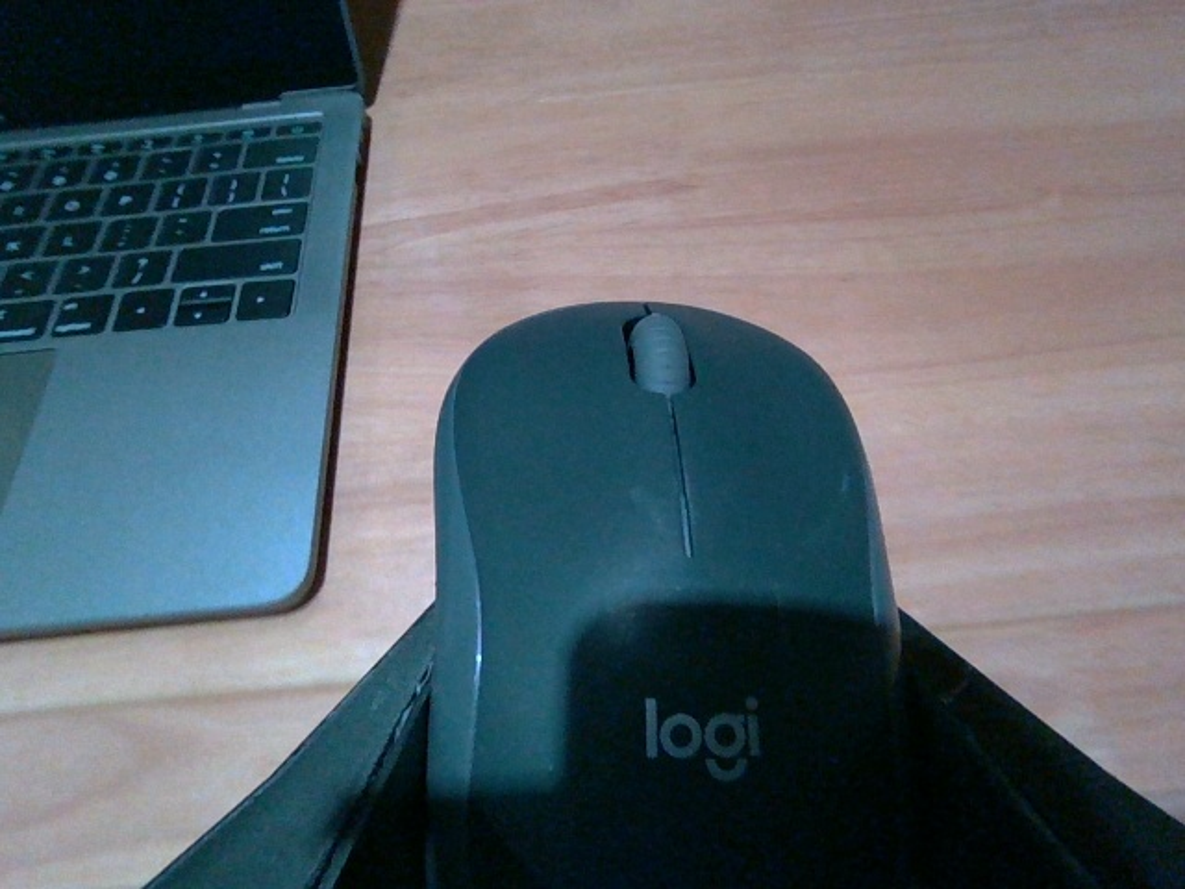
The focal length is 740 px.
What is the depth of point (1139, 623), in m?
0.172
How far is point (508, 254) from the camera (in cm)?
24.5
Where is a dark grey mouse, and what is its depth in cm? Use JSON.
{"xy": [663, 675], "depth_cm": 7.1}
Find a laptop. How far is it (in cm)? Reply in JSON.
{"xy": [182, 134], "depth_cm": 27.0}
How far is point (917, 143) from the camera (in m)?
0.271
